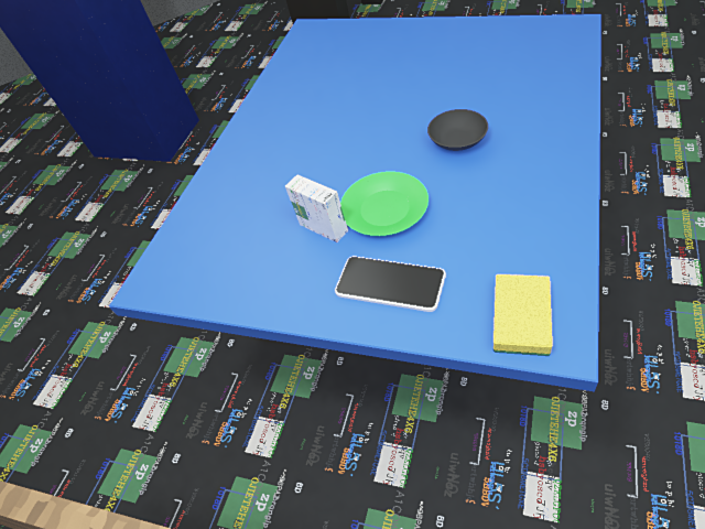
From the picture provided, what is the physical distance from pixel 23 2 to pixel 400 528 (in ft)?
6.828

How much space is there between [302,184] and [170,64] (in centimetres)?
179.2

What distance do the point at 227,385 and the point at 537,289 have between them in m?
1.151

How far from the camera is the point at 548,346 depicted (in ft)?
2.091

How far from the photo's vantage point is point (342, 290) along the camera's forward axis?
0.772m

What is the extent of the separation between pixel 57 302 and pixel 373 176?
5.055 feet

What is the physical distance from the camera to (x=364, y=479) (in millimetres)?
1352

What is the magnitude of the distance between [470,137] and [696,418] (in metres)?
0.962

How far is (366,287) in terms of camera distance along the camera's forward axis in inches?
30.21

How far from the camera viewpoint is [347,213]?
0.860 meters

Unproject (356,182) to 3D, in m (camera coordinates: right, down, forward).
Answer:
(0.008, -0.140, 0.897)

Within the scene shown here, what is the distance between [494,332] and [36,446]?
1513mm

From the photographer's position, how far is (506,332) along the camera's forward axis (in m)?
0.659

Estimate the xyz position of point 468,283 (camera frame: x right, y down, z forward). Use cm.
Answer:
(16.7, 2.8, 74.7)

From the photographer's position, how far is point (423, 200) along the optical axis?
845mm

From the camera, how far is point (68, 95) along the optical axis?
7.220 feet

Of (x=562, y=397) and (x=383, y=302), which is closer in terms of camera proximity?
(x=383, y=302)

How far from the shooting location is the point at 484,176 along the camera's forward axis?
87.4 cm

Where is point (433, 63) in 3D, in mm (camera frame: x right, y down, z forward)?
(173, -427, 1112)
